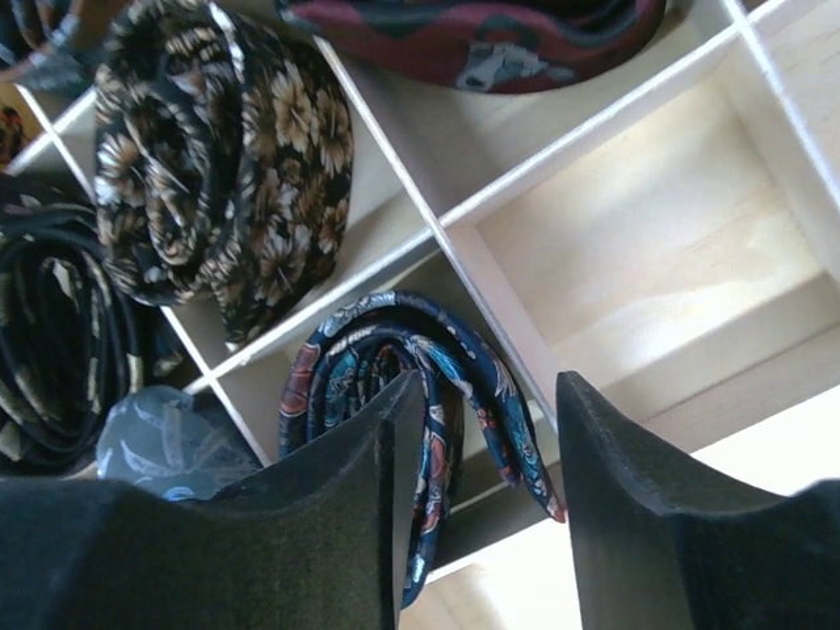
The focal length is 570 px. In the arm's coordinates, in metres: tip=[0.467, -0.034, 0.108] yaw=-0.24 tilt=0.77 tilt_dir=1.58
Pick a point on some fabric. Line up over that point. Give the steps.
Fabric: pixel (223, 180)
Where the gripper would land: (520, 350)
Gap right in the picture ≈ -0.092 m
Gap up in the picture ≈ 0.056 m
Picture right, in the arm's axes = (cos(yaw), sin(yaw)) = (cos(-0.24), sin(-0.24)) = (0.971, -0.238)
Picture up, in the arm's axes = (-sin(yaw), cos(yaw)) = (0.238, 0.971)
Move = gap right × picture right + gap up × picture up = -0.092 × (0.971, -0.238) + 0.056 × (0.238, 0.971) = (-0.076, 0.076) m
Goal = tip + move = (0.467, -0.034) + (-0.076, 0.076) = (0.391, 0.042) m
Length of the move = √((-0.076)² + 0.076²) = 0.107 m
Lined up already (within 0.02 m)? 0.107 ≥ 0.02, so no
